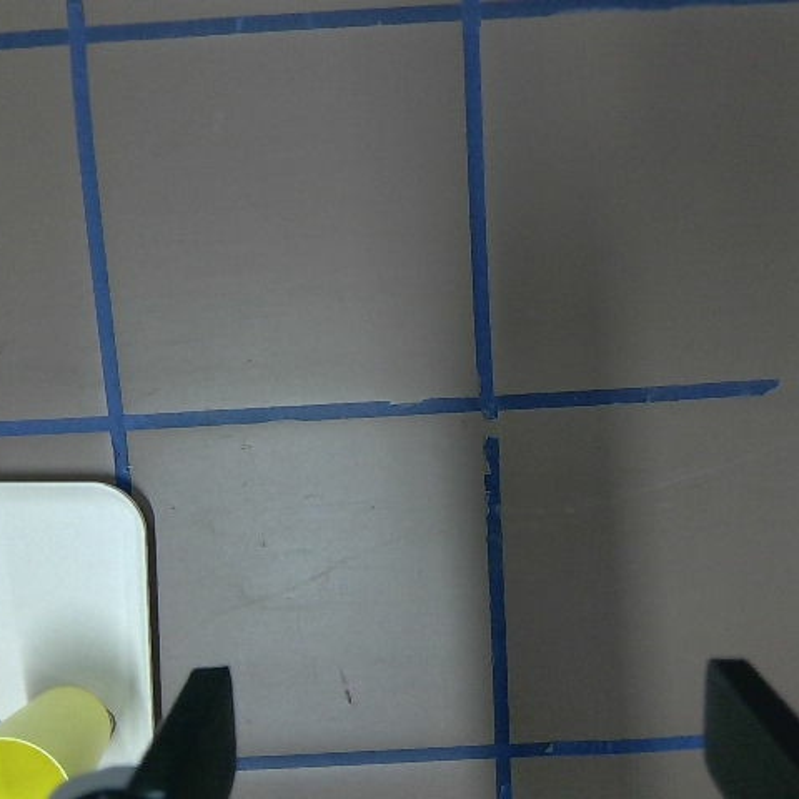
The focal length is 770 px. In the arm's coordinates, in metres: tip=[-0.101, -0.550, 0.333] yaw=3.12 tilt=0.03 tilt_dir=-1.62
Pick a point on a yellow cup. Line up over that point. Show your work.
Yellow cup: pixel (52, 741)
Where the gripper would land: (429, 448)
Gap right in the image ≈ -0.227 m
Gap up in the image ≈ -0.161 m
Image right, in the arm's axes = (cos(yaw), sin(yaw)) = (cos(3.12), sin(3.12)) = (-1.000, 0.022)
Image up, in the arm's axes = (-sin(yaw), cos(yaw)) = (-0.022, -1.000)
Move = gap right × image right + gap up × image up = -0.227 × (-1.000, 0.022) + (-0.161) × (-0.022, -1.000) = (0.231, 0.156) m
New position = tip + move = (-0.101, -0.550) + (0.231, 0.156) = (0.130, -0.394) m
Distance to move = √(0.231² + 0.156²) = 0.279 m
Lined up before the move (within 0.02 m)? 0.279 ≥ 0.02, so no
